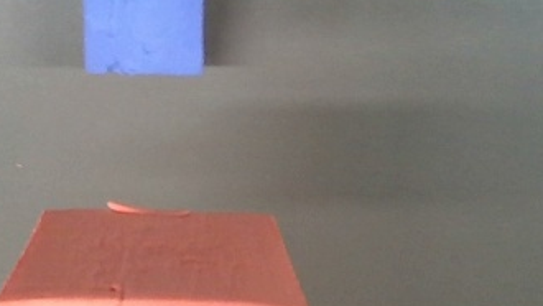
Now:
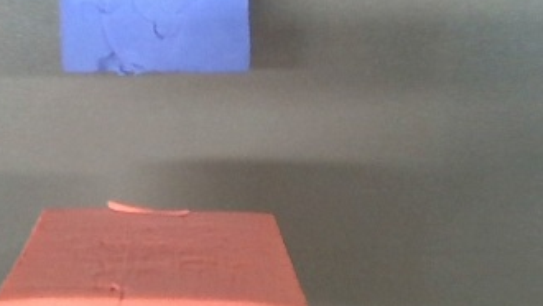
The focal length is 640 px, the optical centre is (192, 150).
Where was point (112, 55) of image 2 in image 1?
[116, 63]
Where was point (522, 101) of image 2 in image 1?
[399, 91]
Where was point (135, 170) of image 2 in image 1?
[132, 133]
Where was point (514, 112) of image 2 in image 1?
[393, 99]
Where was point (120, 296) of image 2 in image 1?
moved
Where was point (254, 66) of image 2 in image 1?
[213, 66]
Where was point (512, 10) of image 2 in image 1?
[392, 29]
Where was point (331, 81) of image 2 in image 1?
[267, 75]
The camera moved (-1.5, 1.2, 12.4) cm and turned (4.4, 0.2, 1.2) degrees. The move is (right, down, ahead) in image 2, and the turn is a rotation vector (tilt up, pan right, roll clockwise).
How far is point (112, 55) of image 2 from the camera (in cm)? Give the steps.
In image 1: (116, 63)
Lens distortion: small
Corrected for the turn = (116, 63) rotated by (-4.4, -0.2, -1.2) degrees = (113, 114)
Parallax in y = 114 − 55 = 59 px
Pixels from centre = 114 − 150 = -36 px
Depth = (focal length × move down − pixels from centre × move ahead) / parallax = (640 × 1.2 − (-36) × 12.4) / 59 = (768 − (-446.4)) / 59 = 1214.4 / 59 = 20.6 cm
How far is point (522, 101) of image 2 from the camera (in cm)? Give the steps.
In image 1: (399, 91)
Lens distortion: small
Corrected for the turn = (399, 91) rotated by (-4.4, -0.2, -1.2) degrees = (395, 136)
Parallax in x = 395 − 522 = -127 px
Pixels from centre = 395 − 192 = 203 px
Depth = (focal length × move right − pixels from centre × move ahead) / parallax = (640 × (-1.5) − 203 × 12.4) / (-127) = (-960 − 2517.2) / (-127) = -3477.2 / (-127) = 27.4 cm
